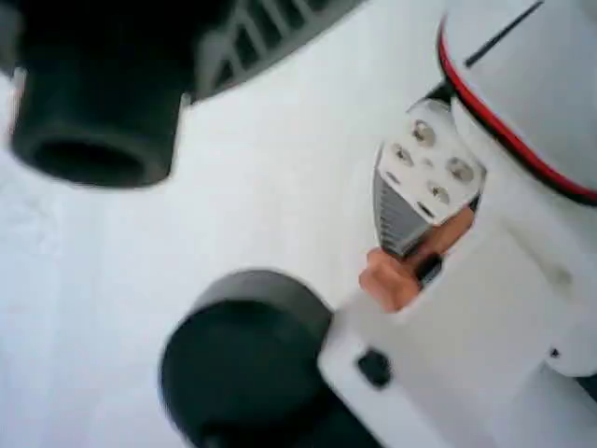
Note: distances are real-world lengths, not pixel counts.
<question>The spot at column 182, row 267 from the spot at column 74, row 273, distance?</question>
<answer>about 7.1 centimetres</answer>
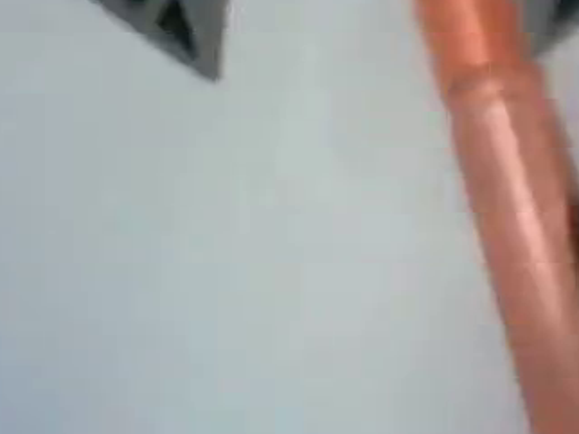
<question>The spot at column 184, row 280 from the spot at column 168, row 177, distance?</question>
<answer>about 2.3 centimetres</answer>
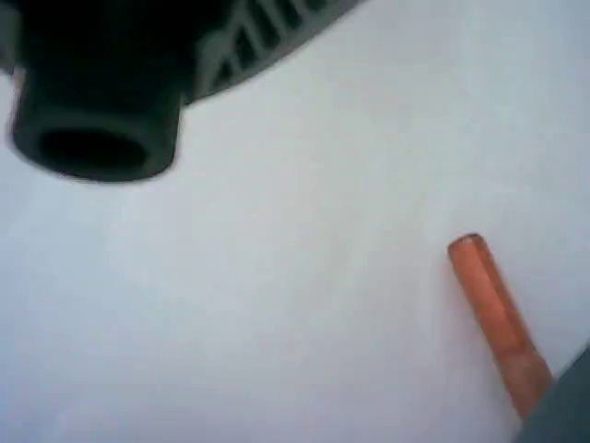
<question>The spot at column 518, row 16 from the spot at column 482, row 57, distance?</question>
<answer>about 2.1 centimetres</answer>
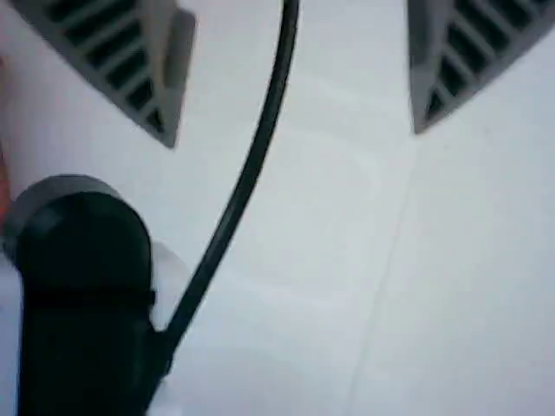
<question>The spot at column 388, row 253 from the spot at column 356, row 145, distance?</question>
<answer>about 7.9 centimetres</answer>
